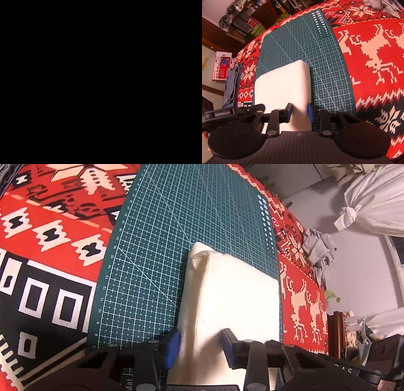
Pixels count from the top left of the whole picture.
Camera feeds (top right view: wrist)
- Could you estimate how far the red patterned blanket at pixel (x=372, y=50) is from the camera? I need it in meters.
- 0.152 m
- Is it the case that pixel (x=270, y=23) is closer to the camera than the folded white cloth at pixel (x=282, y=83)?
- No
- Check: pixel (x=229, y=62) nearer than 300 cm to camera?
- Yes
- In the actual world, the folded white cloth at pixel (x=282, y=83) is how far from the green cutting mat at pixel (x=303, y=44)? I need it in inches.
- 5.7 in
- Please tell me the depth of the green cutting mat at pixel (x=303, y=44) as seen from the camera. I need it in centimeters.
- 25.7 cm
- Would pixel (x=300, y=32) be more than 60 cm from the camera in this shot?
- No
